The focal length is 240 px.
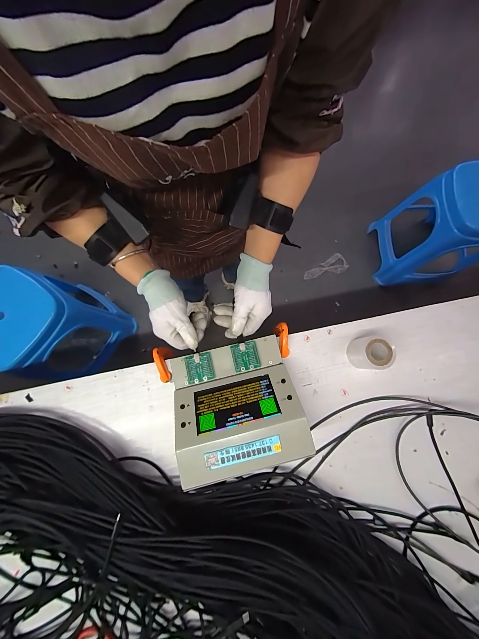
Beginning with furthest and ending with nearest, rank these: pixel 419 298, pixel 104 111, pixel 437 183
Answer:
1. pixel 419 298
2. pixel 437 183
3. pixel 104 111

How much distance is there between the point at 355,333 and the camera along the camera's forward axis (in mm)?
413

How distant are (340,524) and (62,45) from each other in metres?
0.538

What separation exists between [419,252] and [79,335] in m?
1.505

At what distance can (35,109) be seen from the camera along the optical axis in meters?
0.161

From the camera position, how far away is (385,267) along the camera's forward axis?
1.136 metres

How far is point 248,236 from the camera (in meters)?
0.358

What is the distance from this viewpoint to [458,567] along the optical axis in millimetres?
354

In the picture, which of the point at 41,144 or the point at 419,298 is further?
the point at 419,298

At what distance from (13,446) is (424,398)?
2.027 feet

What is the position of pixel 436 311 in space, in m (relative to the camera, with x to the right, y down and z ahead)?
(0.358, -0.014, 0.445)

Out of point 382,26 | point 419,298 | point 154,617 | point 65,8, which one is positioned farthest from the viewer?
point 419,298

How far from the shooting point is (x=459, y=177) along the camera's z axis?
0.827 m

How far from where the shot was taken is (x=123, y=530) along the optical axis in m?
0.294

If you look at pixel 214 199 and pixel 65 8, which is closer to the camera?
pixel 65 8

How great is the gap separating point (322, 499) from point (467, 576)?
0.799ft

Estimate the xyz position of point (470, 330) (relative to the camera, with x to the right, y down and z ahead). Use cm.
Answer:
(42.1, 2.1, 44.6)

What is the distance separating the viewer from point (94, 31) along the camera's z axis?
14.1 cm

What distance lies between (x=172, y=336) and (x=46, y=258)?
1.222m

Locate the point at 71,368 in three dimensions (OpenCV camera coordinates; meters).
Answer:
(-0.715, 0.209, 1.042)

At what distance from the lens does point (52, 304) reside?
2.363ft

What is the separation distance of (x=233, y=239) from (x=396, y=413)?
434mm
